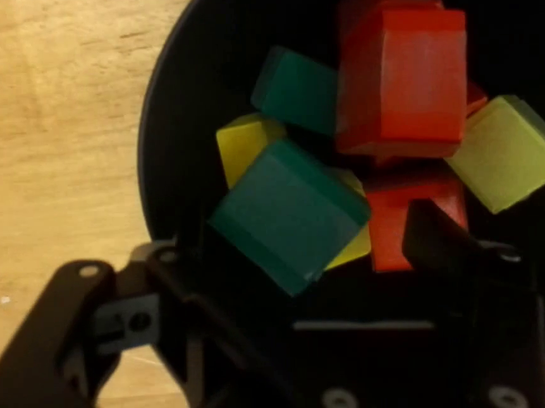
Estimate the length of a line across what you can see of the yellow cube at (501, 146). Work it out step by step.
Real size: about 3.4 cm
Opposite edges: (472, 114), (538, 189)
Size in pixels = sqrt((538 - 472)^2 + (189 - 114)^2) = 100 px
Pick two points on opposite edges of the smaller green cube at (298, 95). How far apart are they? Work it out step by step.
Real size: about 2.4 cm
Opposite edges: (289, 123), (312, 59)
Size in pixels = sqrt((312 - 289)^2 + (123 - 59)^2) = 68 px
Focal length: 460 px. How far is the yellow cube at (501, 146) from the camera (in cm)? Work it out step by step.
Distance = focal length * real size / size in pixels = 460 * 3.4 / 100 = 15.6 cm
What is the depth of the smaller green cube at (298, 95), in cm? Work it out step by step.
Distance = focal length * real size / size in pixels = 460 * 2.4 / 68 = 16.2 cm
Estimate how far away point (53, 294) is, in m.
0.102
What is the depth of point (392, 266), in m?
0.187
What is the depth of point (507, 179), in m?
0.166
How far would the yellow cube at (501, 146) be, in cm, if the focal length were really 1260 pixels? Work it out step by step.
Distance = focal length * real size / size in pixels = 1260 * 3.4 / 100 = 42.8 cm
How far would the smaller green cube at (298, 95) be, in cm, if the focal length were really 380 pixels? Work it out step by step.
Distance = focal length * real size / size in pixels = 380 * 2.4 / 68 = 13.4 cm
